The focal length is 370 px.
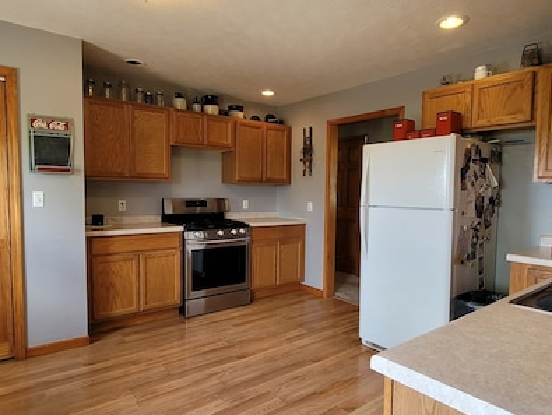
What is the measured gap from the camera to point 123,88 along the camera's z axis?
11.8 ft

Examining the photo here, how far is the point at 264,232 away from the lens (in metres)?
4.30

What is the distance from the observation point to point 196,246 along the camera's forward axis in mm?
3730

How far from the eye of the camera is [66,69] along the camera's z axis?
9.46 ft

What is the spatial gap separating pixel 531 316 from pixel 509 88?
2.03m

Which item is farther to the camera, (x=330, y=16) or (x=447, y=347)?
(x=330, y=16)

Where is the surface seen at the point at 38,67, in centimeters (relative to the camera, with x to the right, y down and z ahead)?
(-169, -99, 278)

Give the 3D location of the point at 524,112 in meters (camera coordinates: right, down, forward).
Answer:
(1.67, -0.63, 2.46)

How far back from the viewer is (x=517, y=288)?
230 centimetres

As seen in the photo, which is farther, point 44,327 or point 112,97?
point 112,97

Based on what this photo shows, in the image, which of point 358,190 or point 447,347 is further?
point 358,190

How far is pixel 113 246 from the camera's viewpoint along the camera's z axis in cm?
333

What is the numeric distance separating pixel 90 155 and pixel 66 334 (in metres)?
1.52

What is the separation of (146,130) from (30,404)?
7.97 ft

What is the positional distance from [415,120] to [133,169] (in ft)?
8.82

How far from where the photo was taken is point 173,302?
144 inches

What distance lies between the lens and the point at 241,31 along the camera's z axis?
2697 mm

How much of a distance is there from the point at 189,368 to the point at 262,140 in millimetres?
2754

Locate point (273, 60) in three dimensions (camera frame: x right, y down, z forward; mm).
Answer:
(-17, -1246, 3256)

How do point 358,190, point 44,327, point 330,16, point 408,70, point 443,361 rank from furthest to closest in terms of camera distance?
point 358,190 → point 408,70 → point 44,327 → point 330,16 → point 443,361

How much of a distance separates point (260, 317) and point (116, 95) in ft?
8.60

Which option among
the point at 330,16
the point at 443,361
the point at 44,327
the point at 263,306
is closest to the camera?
the point at 443,361

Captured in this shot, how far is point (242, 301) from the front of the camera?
402 centimetres
